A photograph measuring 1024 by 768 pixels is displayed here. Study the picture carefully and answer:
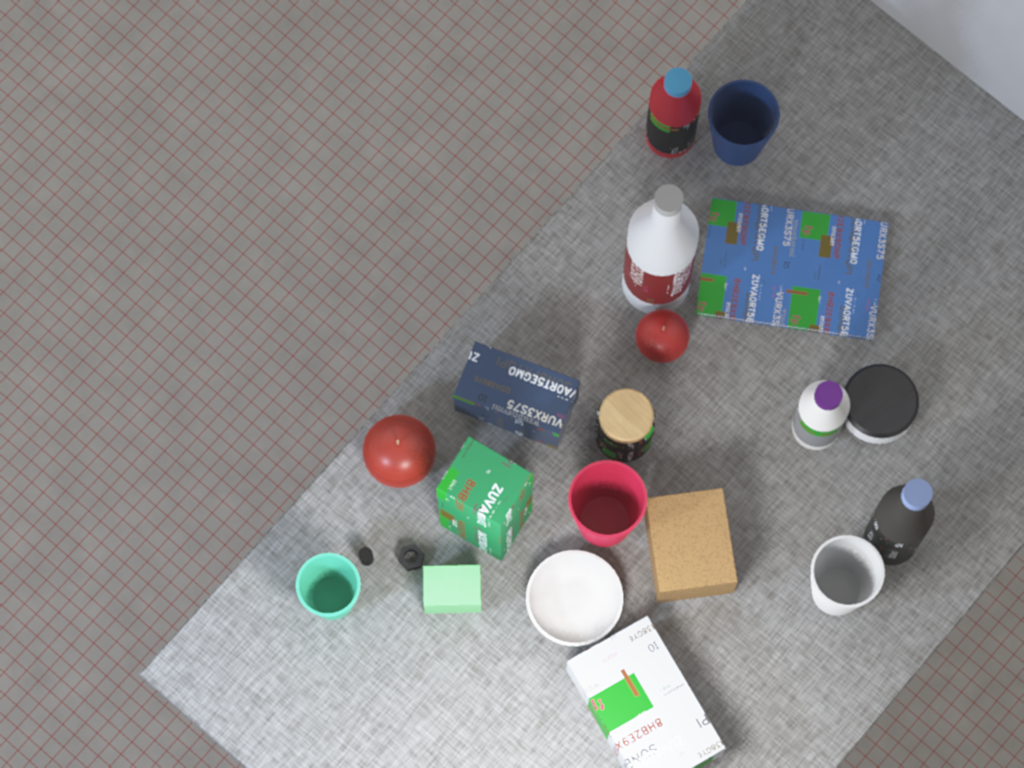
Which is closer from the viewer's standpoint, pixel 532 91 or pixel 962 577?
pixel 962 577

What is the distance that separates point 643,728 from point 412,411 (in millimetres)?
446

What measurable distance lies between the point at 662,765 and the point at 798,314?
54.0cm

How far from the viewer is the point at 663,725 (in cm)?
317.1

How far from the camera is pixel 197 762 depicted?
4014 millimetres

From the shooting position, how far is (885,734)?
4.02 metres

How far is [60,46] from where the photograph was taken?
427.7 centimetres

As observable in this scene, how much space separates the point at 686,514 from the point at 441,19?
128.7 cm

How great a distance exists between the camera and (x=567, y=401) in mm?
3250

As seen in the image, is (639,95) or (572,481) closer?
(572,481)

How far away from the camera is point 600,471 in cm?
321.6

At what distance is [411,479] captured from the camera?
127.94 inches

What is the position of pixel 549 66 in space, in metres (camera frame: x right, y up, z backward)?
(0.054, 0.455, -4.268)

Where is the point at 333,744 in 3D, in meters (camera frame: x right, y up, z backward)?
(-0.193, -0.390, -3.228)

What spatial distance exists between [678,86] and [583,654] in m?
0.62

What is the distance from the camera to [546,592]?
326.4 centimetres
